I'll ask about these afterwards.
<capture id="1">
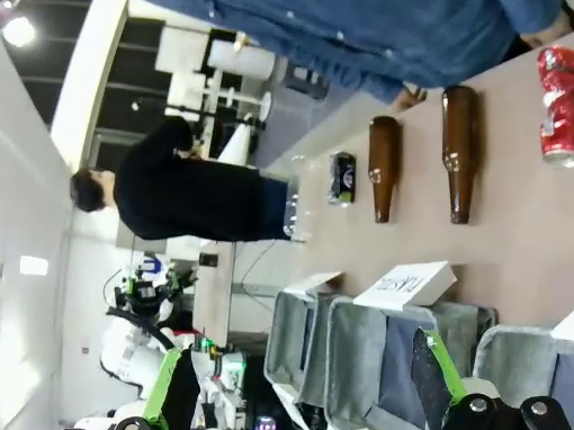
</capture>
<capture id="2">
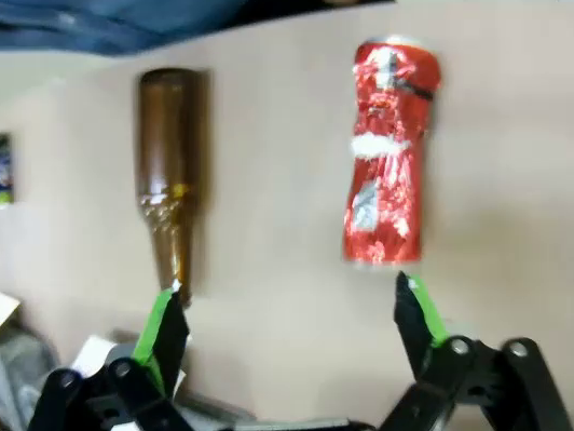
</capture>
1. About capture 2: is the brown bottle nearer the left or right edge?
Left.
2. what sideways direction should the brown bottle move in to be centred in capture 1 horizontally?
Left.
